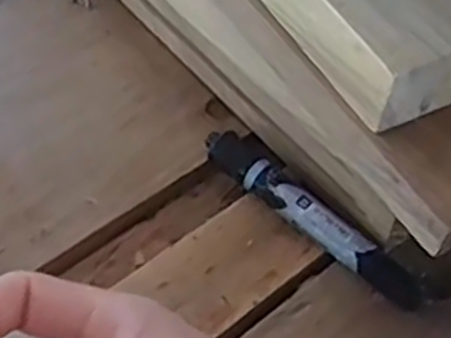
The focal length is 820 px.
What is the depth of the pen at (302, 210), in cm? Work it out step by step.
Opposite edges: (210, 133), (420, 307)
True size parallel to the image plane ~ 13.8 cm
Apparent size = sqrt((420 - 210)**2 + (307 - 133)**2) = 273 px
Distance = focal length * true size / apparent size = 820 * 13.8 / 273 = 41.5 cm
